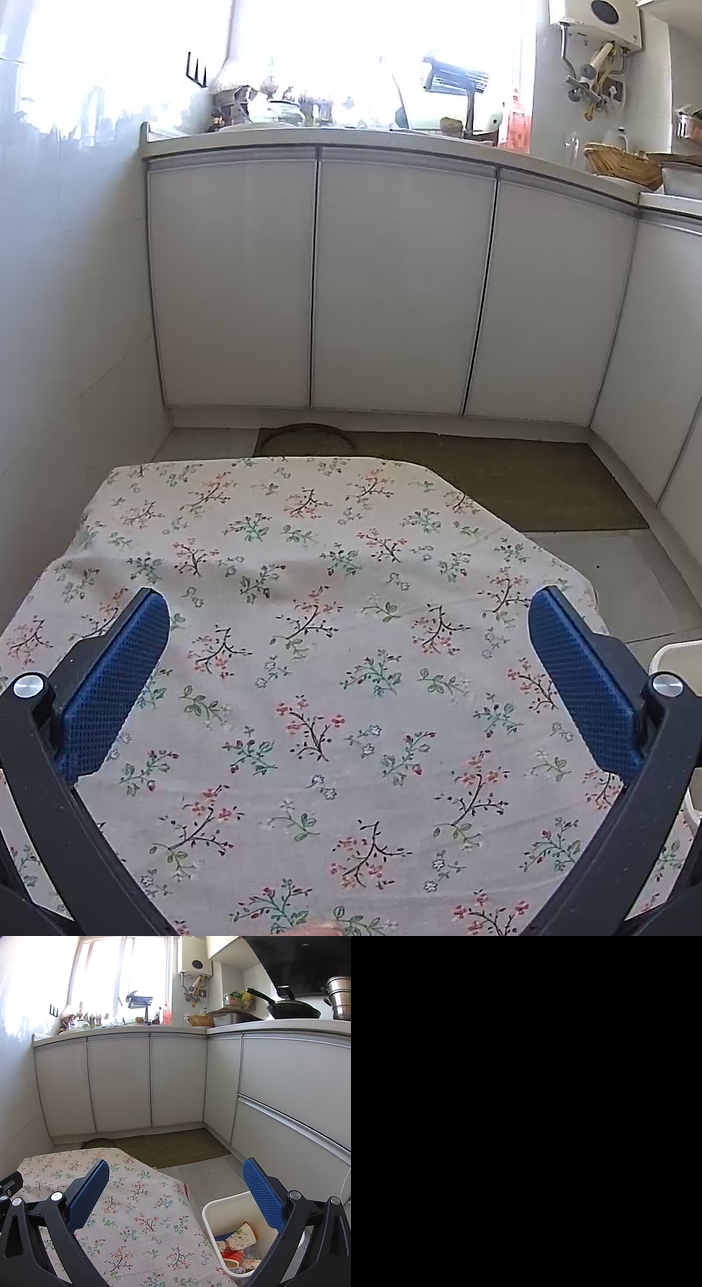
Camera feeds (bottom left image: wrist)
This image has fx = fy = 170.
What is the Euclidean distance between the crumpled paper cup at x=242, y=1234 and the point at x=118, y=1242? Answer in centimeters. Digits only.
35.1

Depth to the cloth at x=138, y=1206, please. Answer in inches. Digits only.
14.1

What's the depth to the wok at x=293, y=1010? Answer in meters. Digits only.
0.559

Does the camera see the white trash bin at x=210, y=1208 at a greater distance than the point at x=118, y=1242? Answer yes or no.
yes

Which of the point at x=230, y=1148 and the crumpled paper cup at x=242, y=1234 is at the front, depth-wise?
crumpled paper cup at x=242, y=1234

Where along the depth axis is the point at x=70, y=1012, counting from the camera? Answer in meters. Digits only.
1.162

